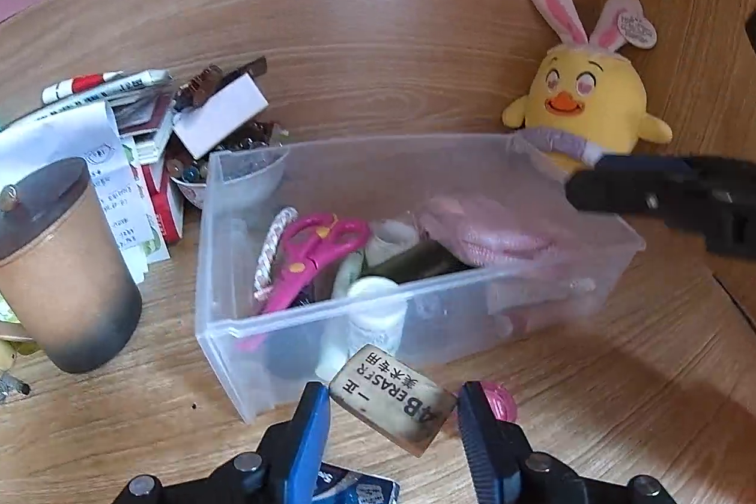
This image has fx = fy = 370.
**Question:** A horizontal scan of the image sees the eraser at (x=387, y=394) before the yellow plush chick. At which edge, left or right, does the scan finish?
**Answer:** right

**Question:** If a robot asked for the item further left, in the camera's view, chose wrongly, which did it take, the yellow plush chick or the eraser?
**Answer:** the yellow plush chick

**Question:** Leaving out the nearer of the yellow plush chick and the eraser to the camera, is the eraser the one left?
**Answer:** no

